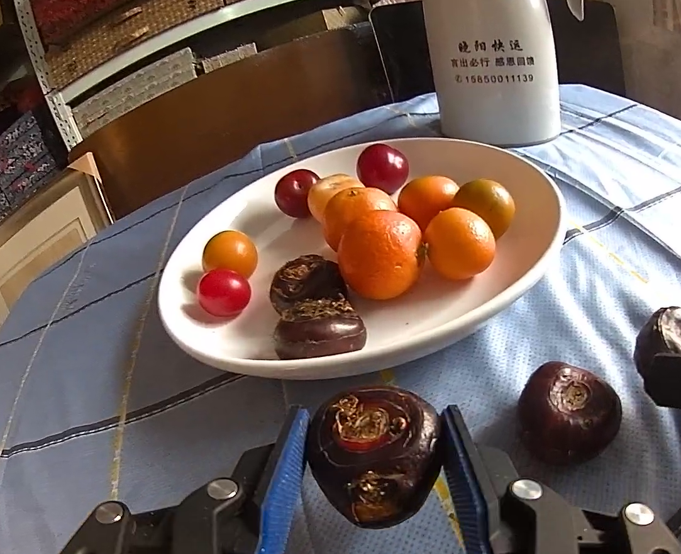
what's the gap in depth from the white oval plate seen at (505, 300) to pixel (310, 13)
Tell me briefly.
Close to 33.1 in.
what's the gap in depth from pixel (181, 361) to the tall white thermos jug seen at (489, 33)
Tell me briefly.
Close to 2.7 in.
what's the gap in depth from pixel (670, 355) to pixel (586, 127)
Tell me briefly.
Close to 10.7 in.
